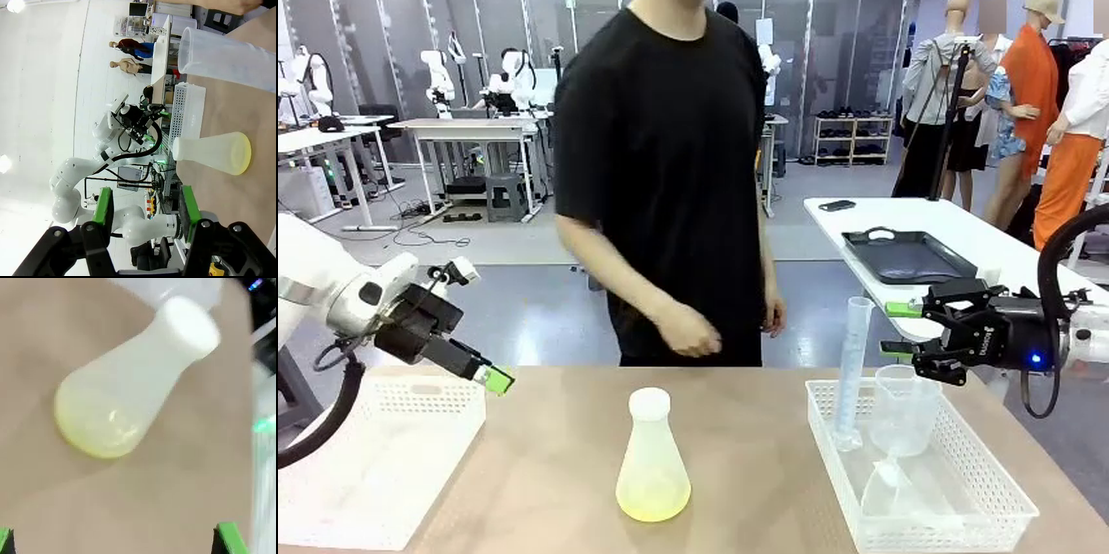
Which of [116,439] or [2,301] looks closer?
[116,439]

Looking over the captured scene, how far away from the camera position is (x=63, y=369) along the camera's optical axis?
0.40 meters

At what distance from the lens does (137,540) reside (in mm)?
344

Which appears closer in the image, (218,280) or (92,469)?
(92,469)

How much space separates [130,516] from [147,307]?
13.50 inches

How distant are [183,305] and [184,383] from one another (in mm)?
243

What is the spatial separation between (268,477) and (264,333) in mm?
1485

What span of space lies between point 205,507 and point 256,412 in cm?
49.5

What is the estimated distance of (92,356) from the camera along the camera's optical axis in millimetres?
431

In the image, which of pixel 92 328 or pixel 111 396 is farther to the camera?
pixel 92 328

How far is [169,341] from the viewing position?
25.8 cm

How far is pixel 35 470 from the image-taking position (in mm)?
319

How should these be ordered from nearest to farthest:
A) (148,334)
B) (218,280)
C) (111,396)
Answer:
(148,334) < (111,396) < (218,280)

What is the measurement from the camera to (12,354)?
365 mm

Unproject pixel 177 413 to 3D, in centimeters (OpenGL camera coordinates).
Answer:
(5.2, 0.3, -46.7)

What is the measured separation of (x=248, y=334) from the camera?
722 millimetres

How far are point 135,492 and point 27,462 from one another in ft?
0.40

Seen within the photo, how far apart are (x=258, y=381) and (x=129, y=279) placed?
509 mm

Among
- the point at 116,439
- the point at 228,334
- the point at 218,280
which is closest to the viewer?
the point at 116,439

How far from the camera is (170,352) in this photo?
0.26 metres

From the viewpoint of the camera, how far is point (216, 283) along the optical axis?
578mm

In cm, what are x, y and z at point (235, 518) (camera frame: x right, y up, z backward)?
(12.8, -13.1, -43.8)

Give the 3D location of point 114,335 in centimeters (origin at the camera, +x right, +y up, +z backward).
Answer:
(-3.1, 10.9, -47.3)
